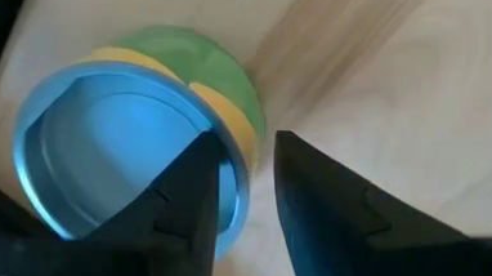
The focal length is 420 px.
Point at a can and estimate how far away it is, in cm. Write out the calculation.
Pixel: (116, 112)
Endpoints: (17, 120), (256, 148)
Size in pixels = √((256 − 17)² + (148 − 120)²) = 241 px
Physical size ≈ 6.4 cm
Depth = focal length × physical size / size in pixels = 420 × 6.4 / 241 = 11.2 cm
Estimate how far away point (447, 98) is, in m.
0.110
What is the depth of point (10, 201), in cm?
17.2
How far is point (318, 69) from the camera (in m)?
0.118
